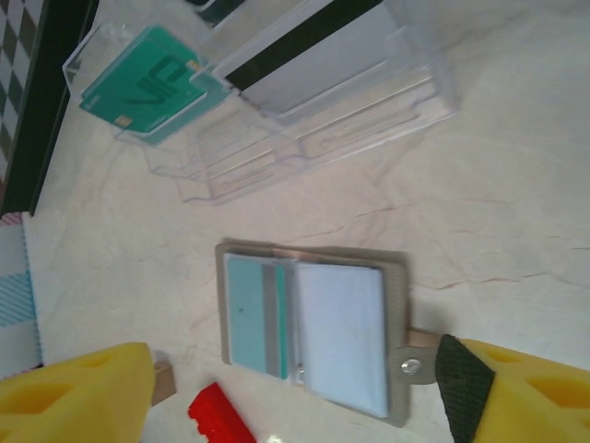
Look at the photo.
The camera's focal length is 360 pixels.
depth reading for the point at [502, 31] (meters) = 0.170
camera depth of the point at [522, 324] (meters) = 0.180
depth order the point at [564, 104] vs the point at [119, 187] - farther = point at [119, 187]
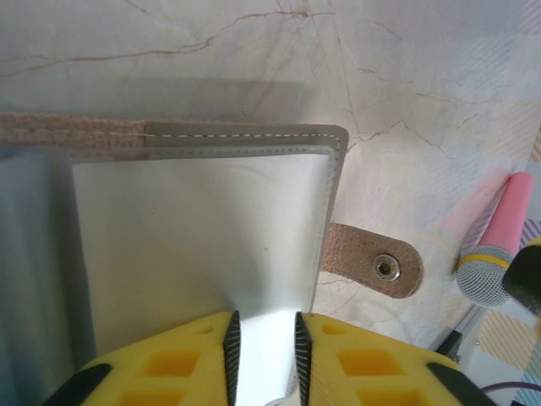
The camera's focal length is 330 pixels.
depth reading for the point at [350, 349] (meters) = 0.069
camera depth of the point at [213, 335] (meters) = 0.074
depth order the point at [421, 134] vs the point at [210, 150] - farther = point at [421, 134]
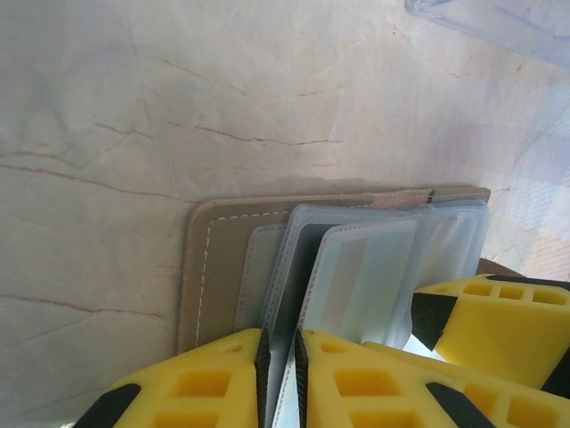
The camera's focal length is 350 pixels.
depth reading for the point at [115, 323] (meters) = 0.071
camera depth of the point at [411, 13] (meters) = 0.098
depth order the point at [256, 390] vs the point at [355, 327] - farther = point at [355, 327]
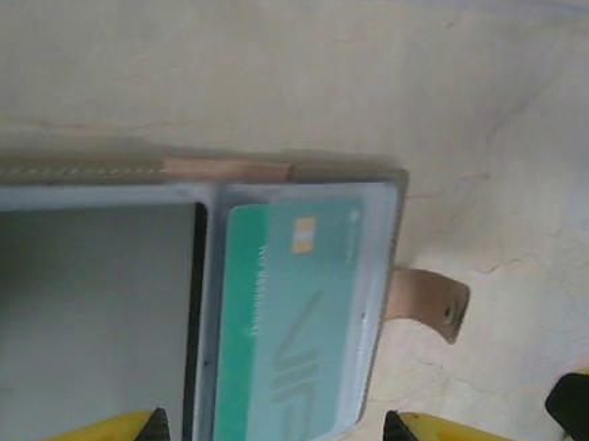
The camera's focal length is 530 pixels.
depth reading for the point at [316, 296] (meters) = 0.168
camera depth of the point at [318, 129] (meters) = 0.169
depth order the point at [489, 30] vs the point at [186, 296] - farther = point at [489, 30]
